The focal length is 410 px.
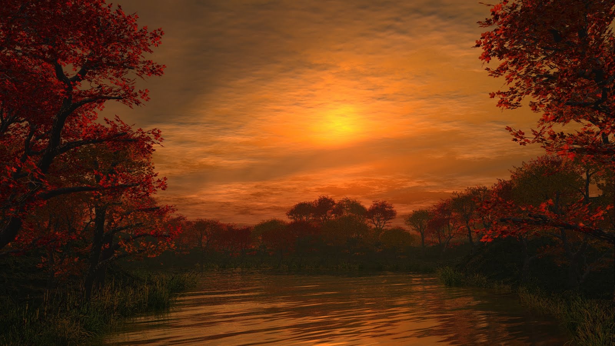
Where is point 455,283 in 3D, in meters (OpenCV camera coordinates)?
(12.50, 9.29, 34.44)

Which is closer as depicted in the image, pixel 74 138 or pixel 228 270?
pixel 74 138

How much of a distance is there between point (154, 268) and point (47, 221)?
54334 millimetres

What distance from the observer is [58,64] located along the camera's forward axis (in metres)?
12.5

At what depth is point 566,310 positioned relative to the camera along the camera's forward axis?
16.8m

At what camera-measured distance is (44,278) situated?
27266 mm

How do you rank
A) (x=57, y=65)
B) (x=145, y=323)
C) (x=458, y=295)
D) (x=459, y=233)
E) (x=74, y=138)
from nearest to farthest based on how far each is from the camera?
(x=57, y=65), (x=74, y=138), (x=145, y=323), (x=458, y=295), (x=459, y=233)

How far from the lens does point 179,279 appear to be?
3541 cm

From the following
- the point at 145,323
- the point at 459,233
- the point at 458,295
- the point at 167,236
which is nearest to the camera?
the point at 145,323

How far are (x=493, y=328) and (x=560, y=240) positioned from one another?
2471 cm

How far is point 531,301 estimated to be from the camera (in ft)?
71.2

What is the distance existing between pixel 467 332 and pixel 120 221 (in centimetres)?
2039

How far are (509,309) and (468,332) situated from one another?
7.84 metres

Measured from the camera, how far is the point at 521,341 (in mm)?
14070

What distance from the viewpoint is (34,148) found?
15.0 m

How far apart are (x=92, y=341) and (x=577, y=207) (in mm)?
16647

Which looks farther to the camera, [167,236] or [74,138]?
[167,236]

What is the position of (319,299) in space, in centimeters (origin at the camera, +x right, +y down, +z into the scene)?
(82, 852, 2755)

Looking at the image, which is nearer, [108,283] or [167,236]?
[167,236]

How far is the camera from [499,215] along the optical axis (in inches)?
458

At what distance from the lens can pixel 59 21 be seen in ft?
38.4

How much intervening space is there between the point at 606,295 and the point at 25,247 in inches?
1471

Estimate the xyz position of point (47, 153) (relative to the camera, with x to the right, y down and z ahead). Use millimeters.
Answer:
(-8164, -609, 12812)
